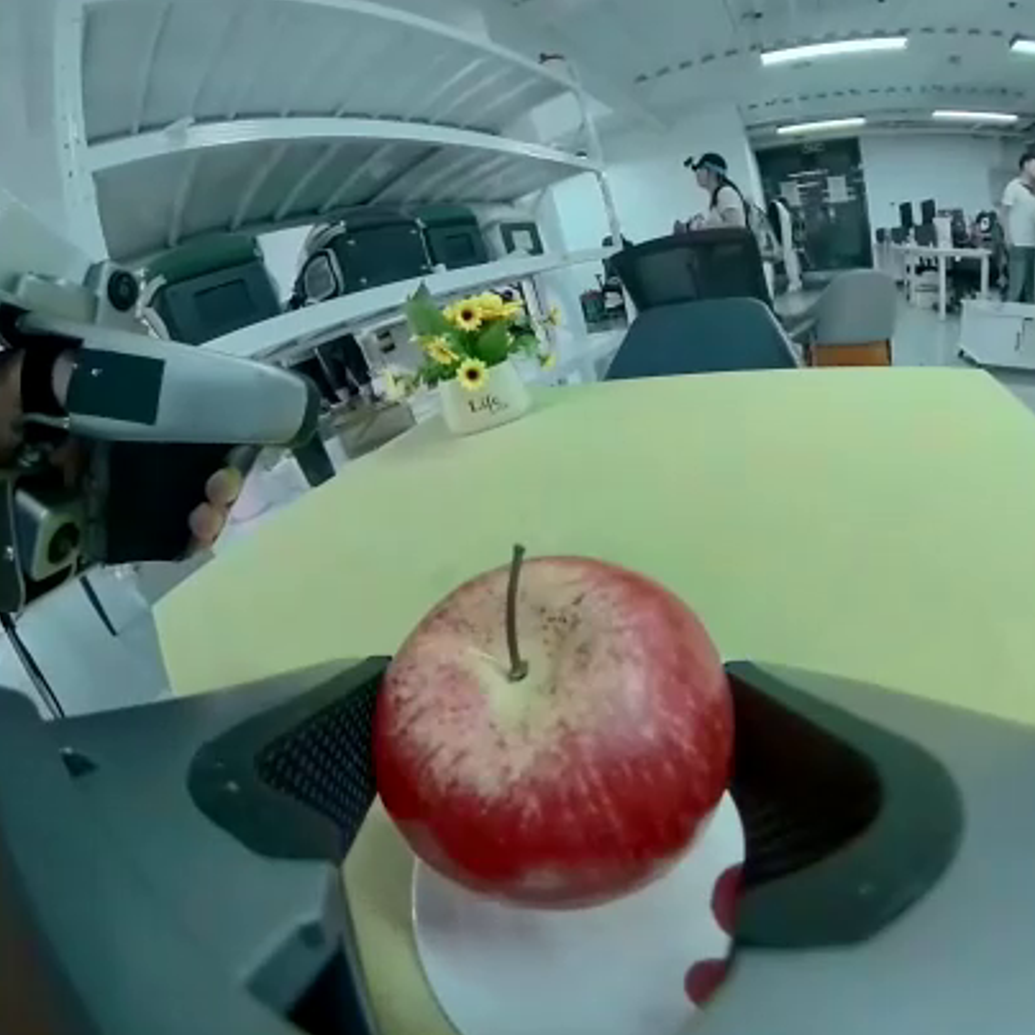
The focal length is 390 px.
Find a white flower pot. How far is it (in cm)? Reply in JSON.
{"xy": [503, 400], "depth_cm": 50.9}
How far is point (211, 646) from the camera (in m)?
0.256
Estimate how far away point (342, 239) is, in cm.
78.8
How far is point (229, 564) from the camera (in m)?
0.381
